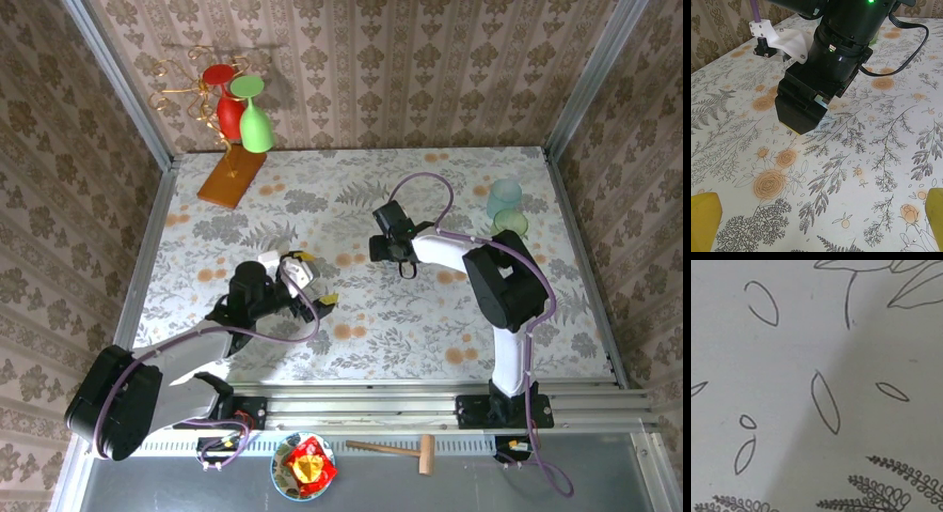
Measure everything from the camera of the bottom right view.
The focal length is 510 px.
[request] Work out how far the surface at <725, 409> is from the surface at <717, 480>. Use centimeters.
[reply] 1.5 centimeters
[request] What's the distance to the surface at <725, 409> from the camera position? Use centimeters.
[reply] 10.5 centimeters
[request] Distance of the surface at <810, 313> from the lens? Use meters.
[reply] 0.106 meters
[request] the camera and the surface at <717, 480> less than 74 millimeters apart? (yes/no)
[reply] no
